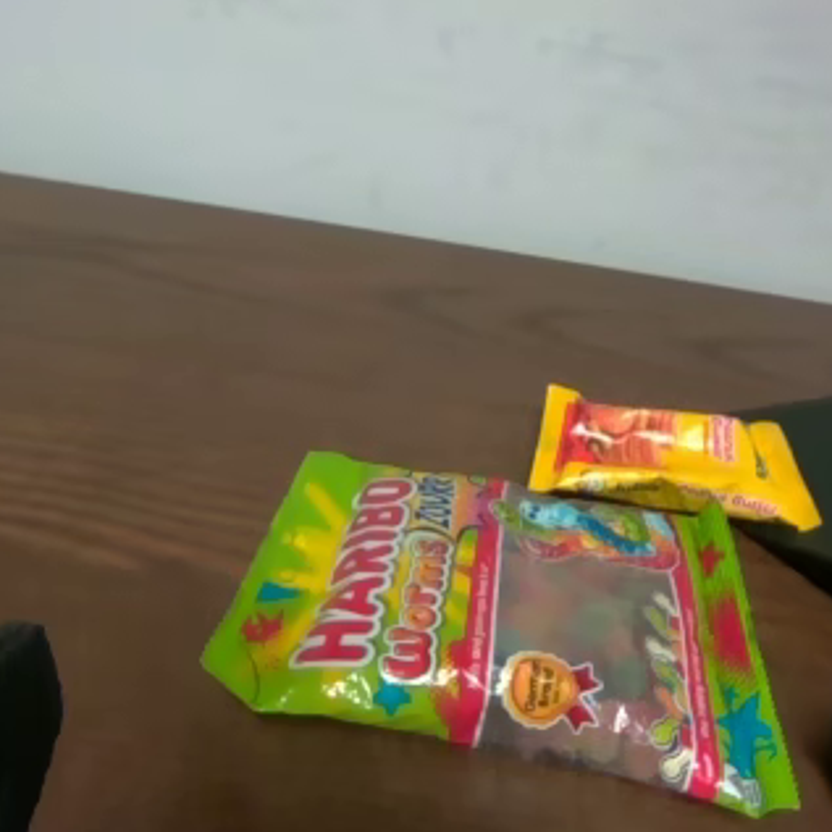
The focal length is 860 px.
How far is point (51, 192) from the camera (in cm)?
59.6
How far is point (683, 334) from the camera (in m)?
0.545
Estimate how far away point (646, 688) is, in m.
0.279
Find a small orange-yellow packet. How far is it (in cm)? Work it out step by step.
Position in the image: (673, 460)
Edge pixels: (538, 436), (800, 477)
Size in the image = √((800 − 538)² + (477 − 436)²) = 265 px
Real size ≈ 12.1 cm
Distance from the camera = focal length × real size / size in the image = 860 × 12.1 / 265 = 39.3 cm
